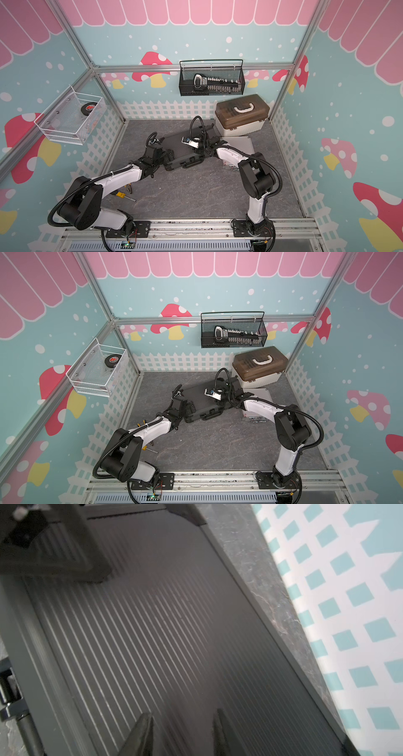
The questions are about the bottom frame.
Looking at the point at (x=171, y=517) and the lid at (x=162, y=612), the one further back is the point at (x=171, y=517).
The point at (x=128, y=674) sits 12.7 centimeters from the camera.
Depth comparison of the point at (x=239, y=566) and the point at (x=242, y=755): the farther is the point at (x=239, y=566).
Straight-line distance, the point at (x=275, y=536) to the lid at (x=162, y=612): 43.7 centimeters.
Measured from the camera, the farther of the point at (x=54, y=686) and the point at (x=167, y=634) is the point at (x=167, y=634).
